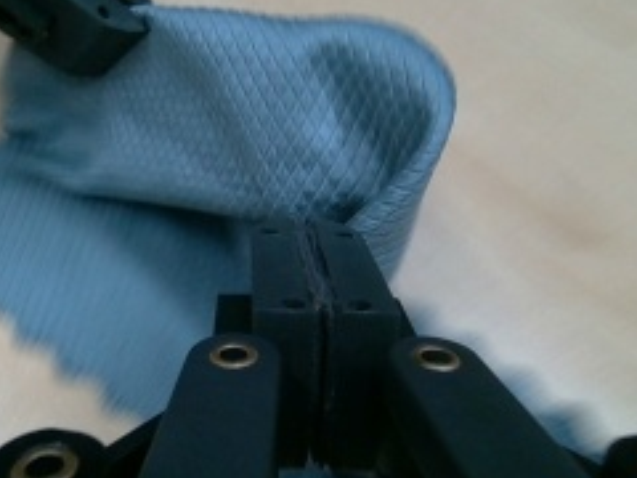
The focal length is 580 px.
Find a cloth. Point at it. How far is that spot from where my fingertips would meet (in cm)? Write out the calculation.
Where the fingertips would meet: at (299, 280), depth ≈ 11.2 cm
Cloth: at (261, 118), depth ≈ 14.0 cm
Forward = object depth - fingertip depth = 14.0 - 11.2 = 2.8 cm
Right of the fingertips ≈ -0.7 cm
Down from the fingertips ≈ -3.8 cm
Distance = sqrt(forward^2 + right^2 + down^2) = sqrt(2.8^2 + (-0.7)^2 + (-3.8)^2) = 4.8 cm
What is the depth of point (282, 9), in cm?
23.5
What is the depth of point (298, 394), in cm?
8.1
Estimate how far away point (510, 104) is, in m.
0.215
